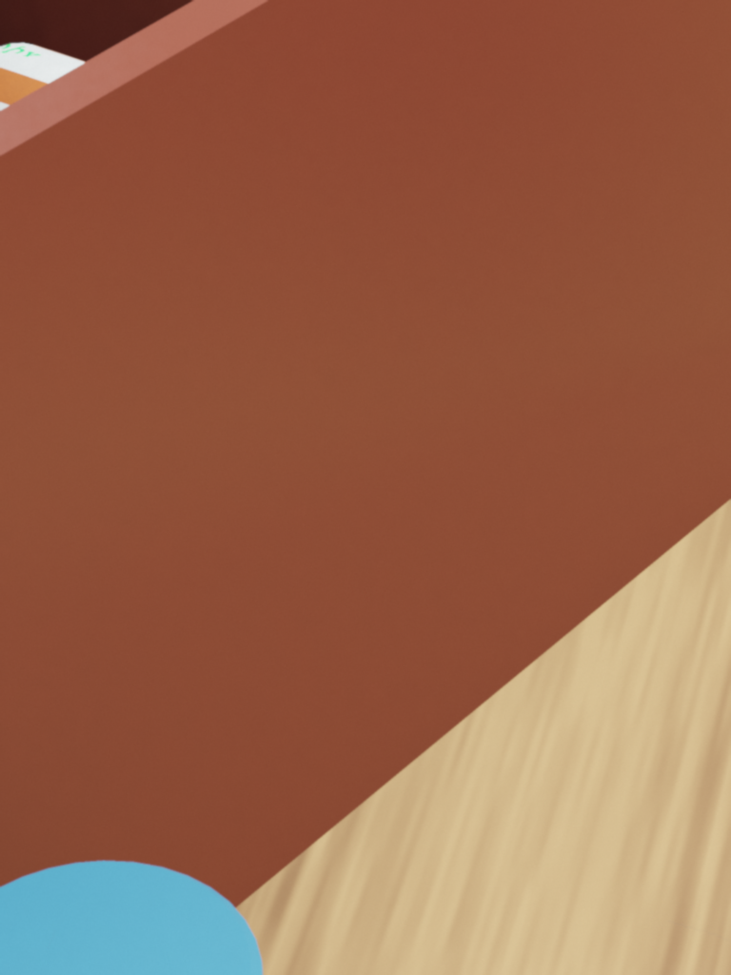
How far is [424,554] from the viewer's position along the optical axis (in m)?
0.711

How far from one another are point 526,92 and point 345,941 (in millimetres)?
197

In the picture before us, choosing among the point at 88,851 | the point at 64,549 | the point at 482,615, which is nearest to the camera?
the point at 64,549

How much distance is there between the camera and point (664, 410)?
2.534 feet

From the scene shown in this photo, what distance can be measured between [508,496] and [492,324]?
52 millimetres

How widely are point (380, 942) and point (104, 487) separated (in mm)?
144

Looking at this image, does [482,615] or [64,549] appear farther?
[482,615]

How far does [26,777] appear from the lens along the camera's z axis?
0.626 m

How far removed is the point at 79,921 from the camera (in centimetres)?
56.1

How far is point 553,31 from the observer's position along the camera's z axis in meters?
0.672

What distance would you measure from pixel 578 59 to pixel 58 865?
213 millimetres

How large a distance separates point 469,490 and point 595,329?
52 millimetres

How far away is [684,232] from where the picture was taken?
29.42 inches

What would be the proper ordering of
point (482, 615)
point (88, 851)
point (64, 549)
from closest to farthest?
point (64, 549) < point (88, 851) < point (482, 615)

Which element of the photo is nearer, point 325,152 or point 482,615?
point 325,152

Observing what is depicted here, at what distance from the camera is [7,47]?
0.816m

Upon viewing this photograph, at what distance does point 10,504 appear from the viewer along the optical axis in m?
0.591

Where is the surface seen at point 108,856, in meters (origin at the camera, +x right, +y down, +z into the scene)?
(-0.056, 0.080, 0.659)

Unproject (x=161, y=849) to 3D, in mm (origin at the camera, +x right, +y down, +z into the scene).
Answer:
(-45, 80, 673)

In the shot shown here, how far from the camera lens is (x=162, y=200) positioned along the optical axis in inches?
23.29

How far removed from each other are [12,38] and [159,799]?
1.162 ft

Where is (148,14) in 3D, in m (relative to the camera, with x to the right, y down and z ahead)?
(-0.064, -0.139, 0.893)
